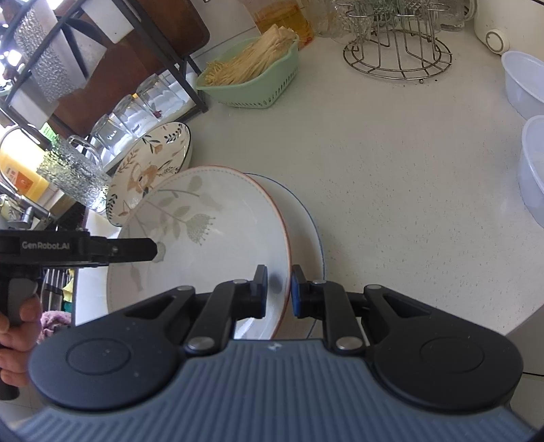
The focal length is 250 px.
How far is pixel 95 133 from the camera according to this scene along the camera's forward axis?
15.50 inches

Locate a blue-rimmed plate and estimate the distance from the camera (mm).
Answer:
(306,224), 162 mm

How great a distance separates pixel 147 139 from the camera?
375 mm

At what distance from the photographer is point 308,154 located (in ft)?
0.841

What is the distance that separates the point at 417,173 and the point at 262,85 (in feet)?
0.646

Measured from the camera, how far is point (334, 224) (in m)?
0.210

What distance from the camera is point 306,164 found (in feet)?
0.826

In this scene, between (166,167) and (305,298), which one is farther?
(166,167)

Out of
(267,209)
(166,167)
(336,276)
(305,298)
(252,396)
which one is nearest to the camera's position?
(252,396)

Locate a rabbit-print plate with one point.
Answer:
(150, 170)

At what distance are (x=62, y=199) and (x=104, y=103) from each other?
377 millimetres

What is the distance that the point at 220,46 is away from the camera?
1.425ft

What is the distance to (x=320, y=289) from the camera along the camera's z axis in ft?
0.306

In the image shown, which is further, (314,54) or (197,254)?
(314,54)

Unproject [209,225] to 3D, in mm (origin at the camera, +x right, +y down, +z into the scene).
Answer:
(-54, 14, 201)

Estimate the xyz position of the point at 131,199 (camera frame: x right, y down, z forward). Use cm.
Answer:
(-22.2, -1.5, 34.3)

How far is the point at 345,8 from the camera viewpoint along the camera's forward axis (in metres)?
0.243

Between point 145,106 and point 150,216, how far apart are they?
29.9 centimetres

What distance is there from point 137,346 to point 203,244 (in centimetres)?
15.5
